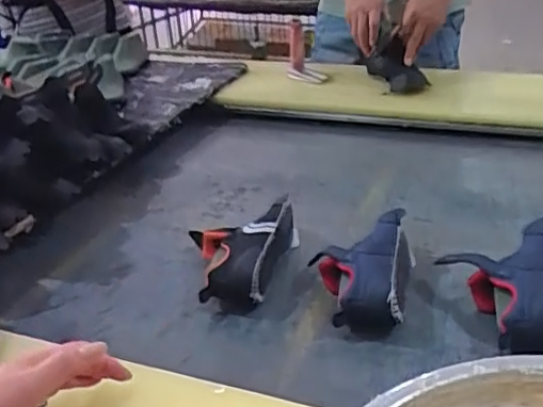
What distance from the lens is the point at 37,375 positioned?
452 mm

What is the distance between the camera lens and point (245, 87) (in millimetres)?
1418

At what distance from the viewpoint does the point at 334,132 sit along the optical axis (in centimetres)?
121.2

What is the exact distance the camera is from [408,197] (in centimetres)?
96.6

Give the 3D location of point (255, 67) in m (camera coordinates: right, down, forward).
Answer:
(-0.038, -0.324, 1.502)

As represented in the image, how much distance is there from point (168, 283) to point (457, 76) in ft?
2.414

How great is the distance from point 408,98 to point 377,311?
0.624 m

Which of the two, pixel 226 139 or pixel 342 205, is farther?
pixel 226 139

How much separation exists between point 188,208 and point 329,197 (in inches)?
8.94

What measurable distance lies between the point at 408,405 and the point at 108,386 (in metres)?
0.284

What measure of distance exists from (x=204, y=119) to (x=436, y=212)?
0.555 meters

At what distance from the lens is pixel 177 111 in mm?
1255

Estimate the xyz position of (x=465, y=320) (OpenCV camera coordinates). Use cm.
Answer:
(22.2, 13.4, 71.2)

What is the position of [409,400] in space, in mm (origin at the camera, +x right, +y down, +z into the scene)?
(94, 135, 428)

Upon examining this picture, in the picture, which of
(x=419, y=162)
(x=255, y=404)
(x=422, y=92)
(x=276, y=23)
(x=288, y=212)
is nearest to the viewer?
(x=255, y=404)

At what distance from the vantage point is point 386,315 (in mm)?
679

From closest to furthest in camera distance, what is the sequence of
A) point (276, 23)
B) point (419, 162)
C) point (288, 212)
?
1. point (288, 212)
2. point (419, 162)
3. point (276, 23)

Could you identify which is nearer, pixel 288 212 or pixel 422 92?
pixel 288 212

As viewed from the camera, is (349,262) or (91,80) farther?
(91,80)

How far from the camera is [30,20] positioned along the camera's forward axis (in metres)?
1.931

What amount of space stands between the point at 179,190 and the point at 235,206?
0.436ft

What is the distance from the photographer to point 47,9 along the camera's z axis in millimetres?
1847

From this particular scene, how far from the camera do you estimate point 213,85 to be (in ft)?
4.439
